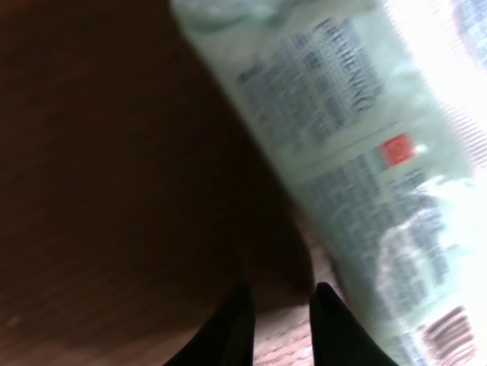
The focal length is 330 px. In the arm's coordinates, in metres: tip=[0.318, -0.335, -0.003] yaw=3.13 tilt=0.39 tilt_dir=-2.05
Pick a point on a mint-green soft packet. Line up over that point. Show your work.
Mint-green soft packet: at (381, 121)
Spot straight below the gripper: (275, 299)
Gap right in the image ≈ 0.017 m
Gap up in the image ≈ 0.049 m
Image right, in the arm's axes = (cos(yaw), sin(yaw)) = (cos(3.13), sin(3.13)) = (-1.000, 0.012)
Image up, in the arm's axes = (-sin(yaw), cos(yaw)) = (-0.012, -1.000)
Move = gap right · image right + gap up · image up = 0.017 · (-1.000, 0.012) + 0.049 · (-0.012, -1.000) = (-0.018, -0.049) m
New position = tip + move = (0.318, -0.335) + (-0.018, -0.049) = (0.300, -0.384) m
Distance to move = √((-0.018)² + (-0.049)²) = 0.052 m
Lined up already (within 0.02 m)? 0.052 ≥ 0.02, so no
